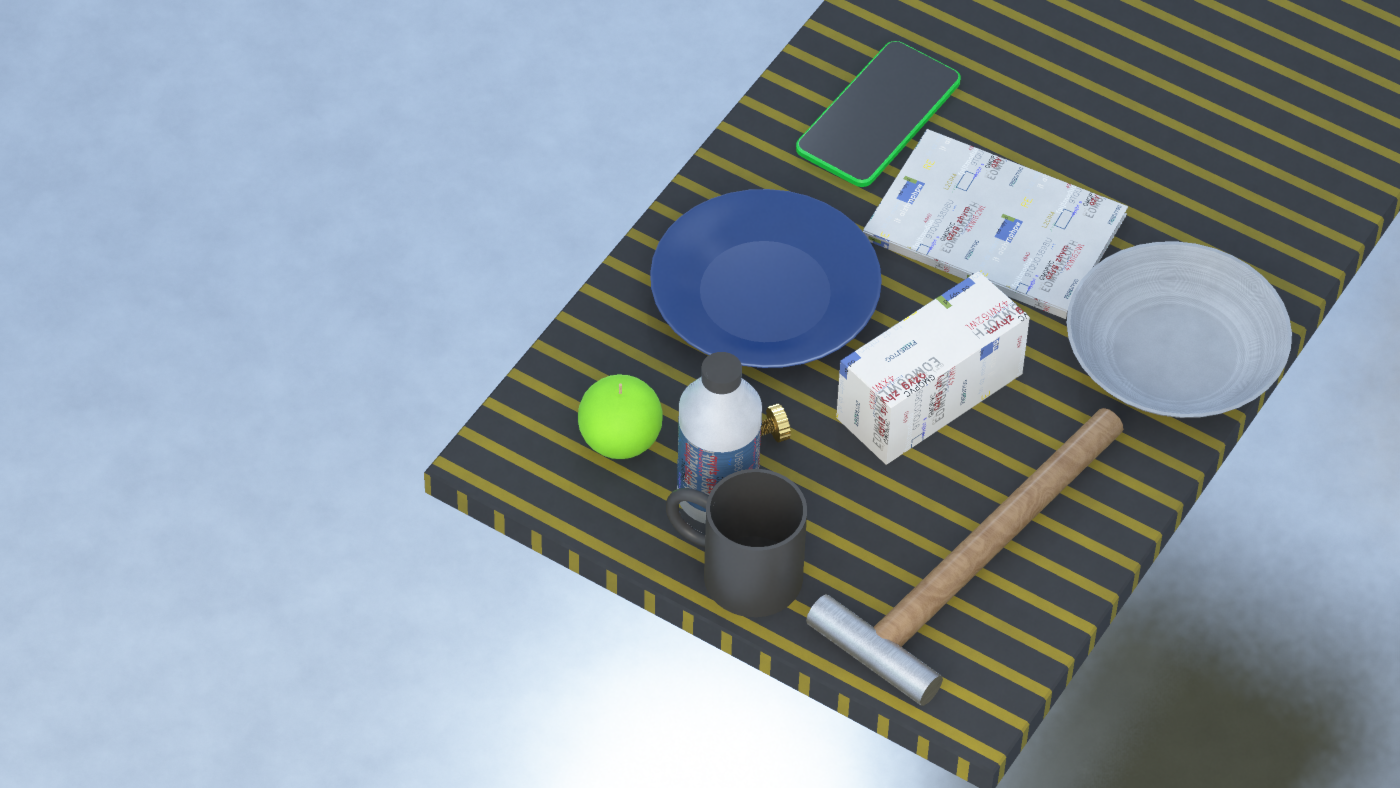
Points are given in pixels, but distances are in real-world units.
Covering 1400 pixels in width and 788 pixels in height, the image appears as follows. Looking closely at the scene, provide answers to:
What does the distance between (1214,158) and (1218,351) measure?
0.206 metres

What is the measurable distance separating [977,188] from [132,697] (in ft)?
3.708

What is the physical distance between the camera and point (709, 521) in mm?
3124

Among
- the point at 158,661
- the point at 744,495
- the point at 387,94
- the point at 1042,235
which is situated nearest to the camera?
the point at 744,495

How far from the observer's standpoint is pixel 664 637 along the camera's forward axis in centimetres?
416.0

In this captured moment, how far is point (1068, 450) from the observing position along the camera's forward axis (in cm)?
324.7

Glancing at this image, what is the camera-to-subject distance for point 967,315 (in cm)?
326.5

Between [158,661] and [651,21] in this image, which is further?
[651,21]

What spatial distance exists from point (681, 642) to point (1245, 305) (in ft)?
3.204

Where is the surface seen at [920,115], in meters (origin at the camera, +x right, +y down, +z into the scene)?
(0.182, -0.230, 3.478)

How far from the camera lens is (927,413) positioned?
325.7 centimetres

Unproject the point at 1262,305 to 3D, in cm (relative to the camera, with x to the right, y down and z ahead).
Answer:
(44.5, -7.0, 334.1)

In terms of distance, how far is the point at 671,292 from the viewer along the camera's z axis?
3349 mm

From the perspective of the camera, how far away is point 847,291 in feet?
11.024

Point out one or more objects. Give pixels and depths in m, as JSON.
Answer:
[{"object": "box", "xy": [932, 367], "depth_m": 3.233}, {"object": "book", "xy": [995, 222], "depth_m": 3.406}]

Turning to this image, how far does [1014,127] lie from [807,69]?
181 millimetres

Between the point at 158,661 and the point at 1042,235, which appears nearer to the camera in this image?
the point at 1042,235

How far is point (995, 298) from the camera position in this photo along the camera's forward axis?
327.6 centimetres
